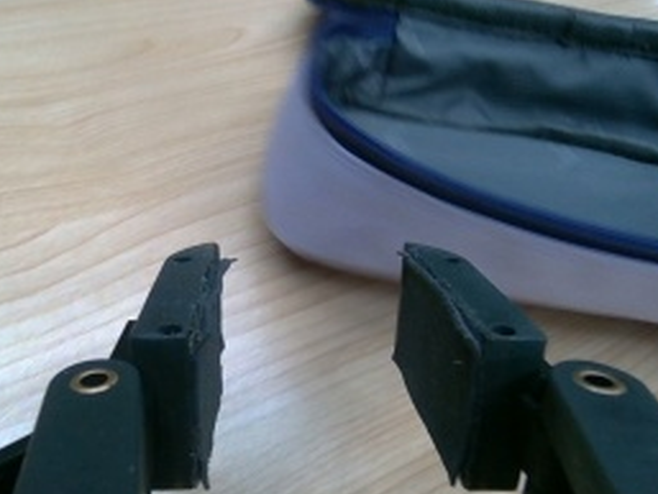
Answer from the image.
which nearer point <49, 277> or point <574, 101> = point <49, 277>
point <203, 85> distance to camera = 8.6 inches
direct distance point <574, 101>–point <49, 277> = 8.6 inches
